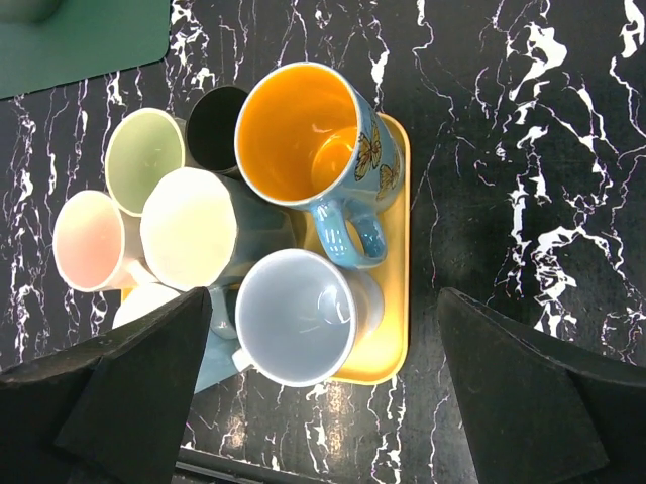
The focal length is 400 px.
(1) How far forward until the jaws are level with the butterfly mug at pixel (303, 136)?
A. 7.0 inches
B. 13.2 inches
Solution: A
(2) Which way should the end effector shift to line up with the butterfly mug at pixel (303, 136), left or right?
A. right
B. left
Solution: B
